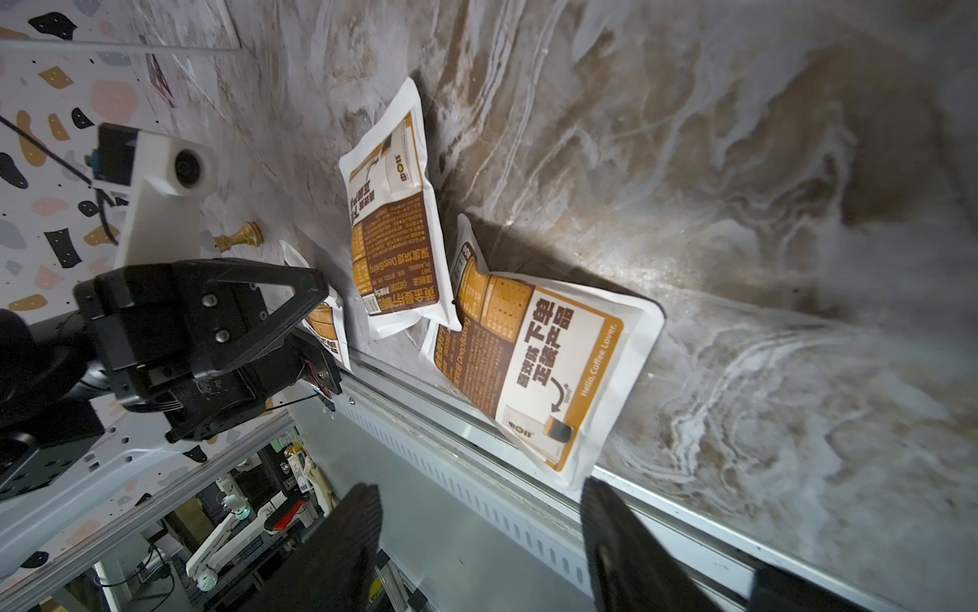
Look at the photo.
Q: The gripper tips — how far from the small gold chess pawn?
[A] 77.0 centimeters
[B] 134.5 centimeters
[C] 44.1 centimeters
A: [C]
